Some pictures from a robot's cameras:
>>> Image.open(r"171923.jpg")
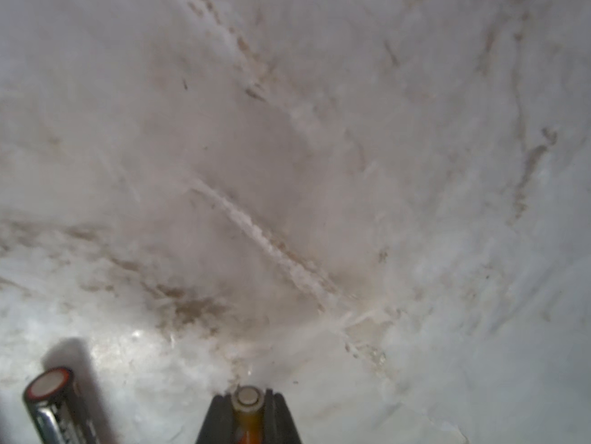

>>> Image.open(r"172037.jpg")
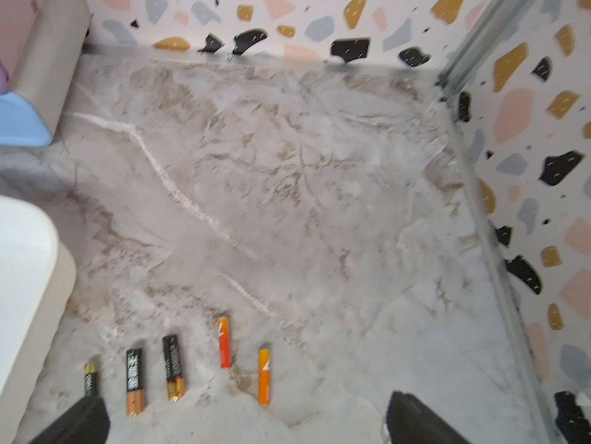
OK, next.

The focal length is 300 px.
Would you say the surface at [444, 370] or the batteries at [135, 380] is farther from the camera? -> the surface at [444, 370]
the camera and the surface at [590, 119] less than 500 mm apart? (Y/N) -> Y
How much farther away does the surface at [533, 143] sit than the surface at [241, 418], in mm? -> 164 mm
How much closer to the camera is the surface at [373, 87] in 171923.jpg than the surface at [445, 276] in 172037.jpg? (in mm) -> 253 mm
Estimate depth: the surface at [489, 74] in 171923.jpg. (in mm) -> 121 mm
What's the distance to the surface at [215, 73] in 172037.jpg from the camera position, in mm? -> 410 mm
